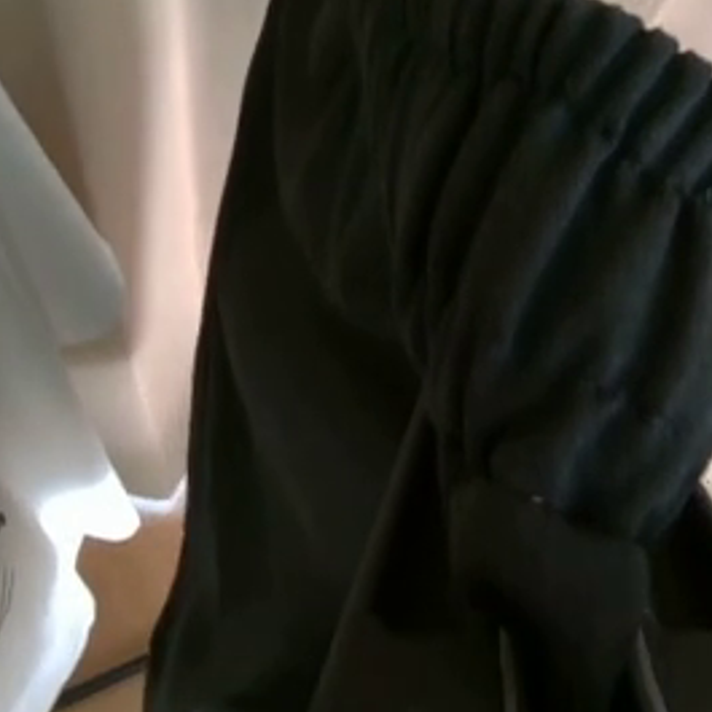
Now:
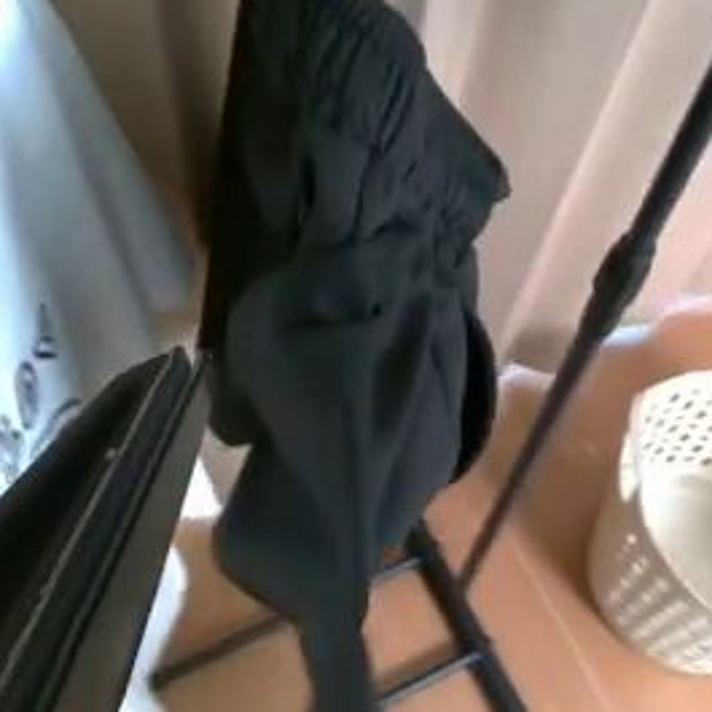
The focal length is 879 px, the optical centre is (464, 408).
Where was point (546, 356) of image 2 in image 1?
hidden
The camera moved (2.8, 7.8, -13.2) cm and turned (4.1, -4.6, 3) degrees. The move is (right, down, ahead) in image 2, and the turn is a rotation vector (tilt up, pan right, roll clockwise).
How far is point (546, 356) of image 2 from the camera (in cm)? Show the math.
In image 1: hidden, so can't triangulate
Estimated depth ≈ 133.3 cm
